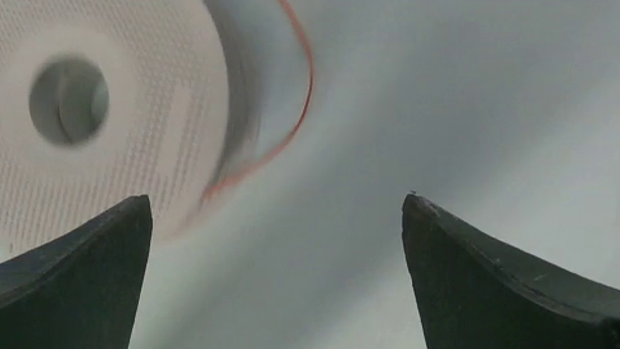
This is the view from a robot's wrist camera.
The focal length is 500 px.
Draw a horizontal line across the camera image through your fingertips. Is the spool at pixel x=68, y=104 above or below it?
above
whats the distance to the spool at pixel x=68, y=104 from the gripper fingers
219 mm
